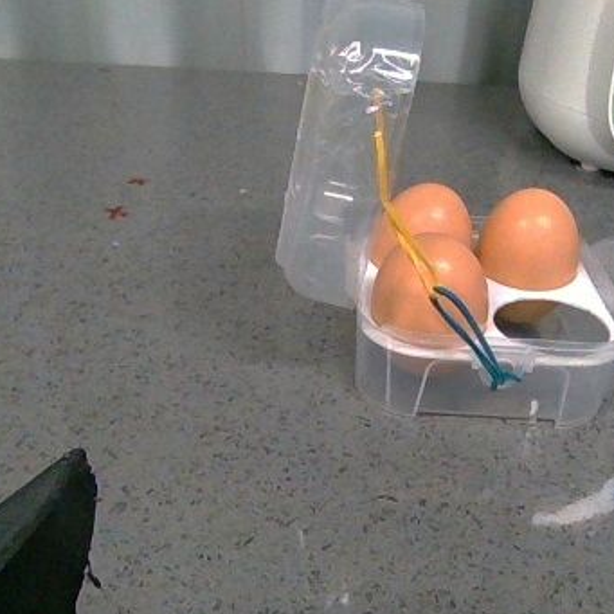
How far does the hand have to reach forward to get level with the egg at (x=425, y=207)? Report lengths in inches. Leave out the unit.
7.6
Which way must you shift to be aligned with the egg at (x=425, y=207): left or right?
right
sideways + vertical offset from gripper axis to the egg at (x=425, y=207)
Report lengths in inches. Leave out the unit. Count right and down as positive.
1.3, 1.3
